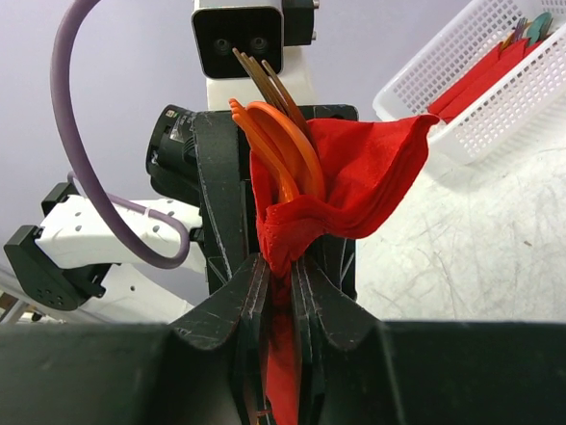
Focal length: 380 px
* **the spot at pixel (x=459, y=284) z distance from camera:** 485 millimeters
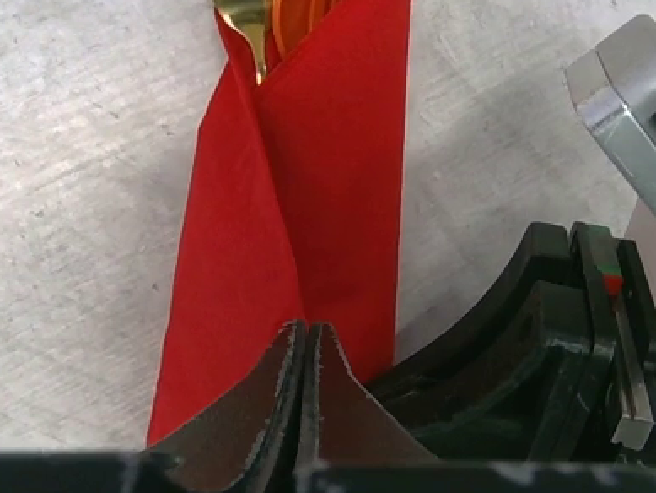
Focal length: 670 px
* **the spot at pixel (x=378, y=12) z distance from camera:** 221 millimeters
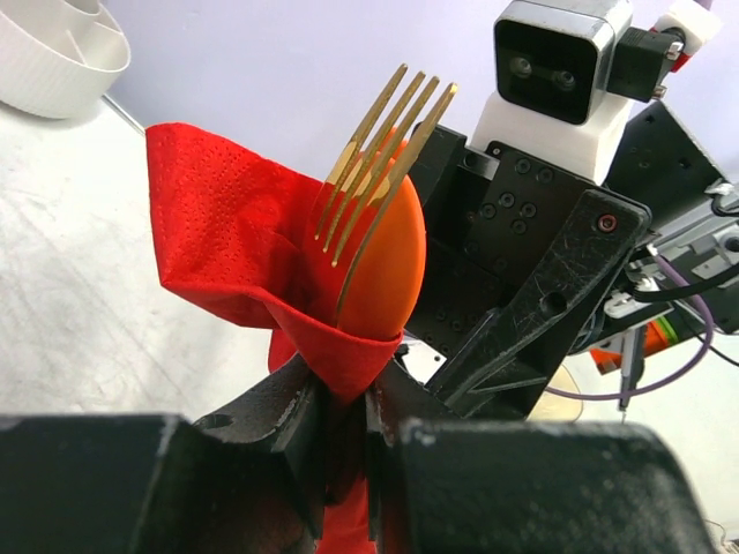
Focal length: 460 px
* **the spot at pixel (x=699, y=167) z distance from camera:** 206 millimeters
